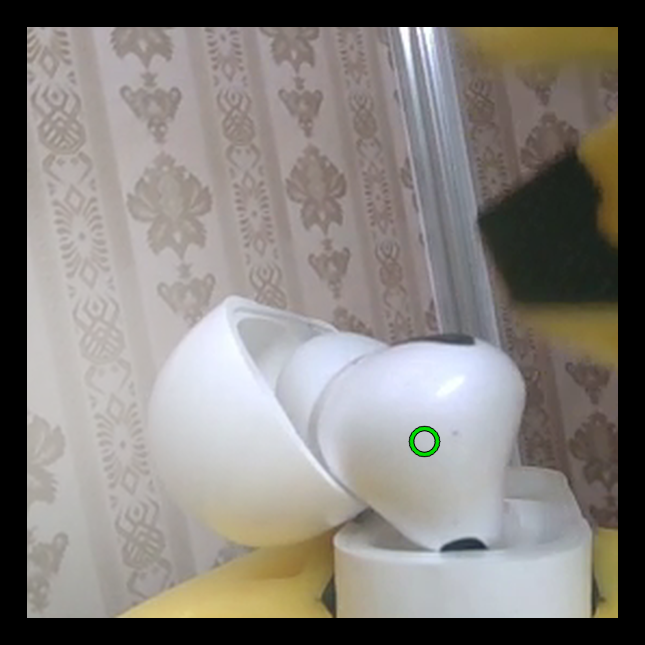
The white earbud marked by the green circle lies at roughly 7 centimeters from the camera.
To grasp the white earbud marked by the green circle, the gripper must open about 2 centimeters.
